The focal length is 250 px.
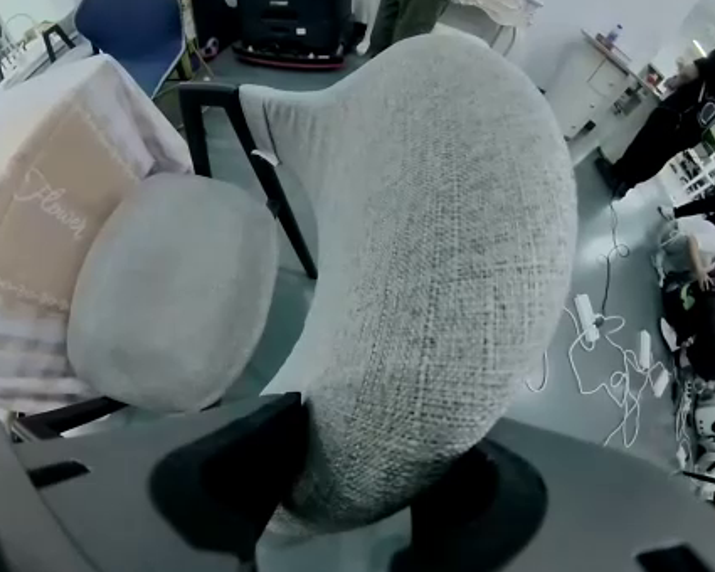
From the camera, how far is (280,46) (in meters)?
1.060

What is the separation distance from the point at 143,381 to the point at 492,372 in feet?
1.238

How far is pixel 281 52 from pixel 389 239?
1.714 meters

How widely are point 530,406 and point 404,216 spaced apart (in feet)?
3.530

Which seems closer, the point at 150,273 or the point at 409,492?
the point at 409,492

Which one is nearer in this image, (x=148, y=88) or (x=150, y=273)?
(x=150, y=273)

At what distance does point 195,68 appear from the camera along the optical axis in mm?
1058

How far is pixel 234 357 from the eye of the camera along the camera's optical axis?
30.6 cm

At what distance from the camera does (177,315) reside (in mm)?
299

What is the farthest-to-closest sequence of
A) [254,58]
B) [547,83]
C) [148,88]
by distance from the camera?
[547,83] → [254,58] → [148,88]

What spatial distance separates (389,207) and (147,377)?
14.07 inches

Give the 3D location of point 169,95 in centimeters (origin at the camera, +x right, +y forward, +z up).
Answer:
(-109.1, 103.2, 111.1)

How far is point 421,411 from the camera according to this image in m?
0.067

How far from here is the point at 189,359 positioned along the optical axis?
0.285 meters

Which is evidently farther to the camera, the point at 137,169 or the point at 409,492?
the point at 137,169

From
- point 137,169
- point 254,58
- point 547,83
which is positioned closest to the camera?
point 137,169

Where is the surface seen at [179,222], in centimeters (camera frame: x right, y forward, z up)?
(-29.2, 35.4, 10.2)

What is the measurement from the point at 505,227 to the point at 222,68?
1902 millimetres

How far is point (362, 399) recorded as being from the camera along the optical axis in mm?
79

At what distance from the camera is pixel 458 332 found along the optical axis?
0.067 meters

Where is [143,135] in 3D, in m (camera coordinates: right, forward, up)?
(-0.483, 0.411, 0.340)

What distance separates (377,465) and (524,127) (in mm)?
121

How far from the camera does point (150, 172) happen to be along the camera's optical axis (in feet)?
1.609
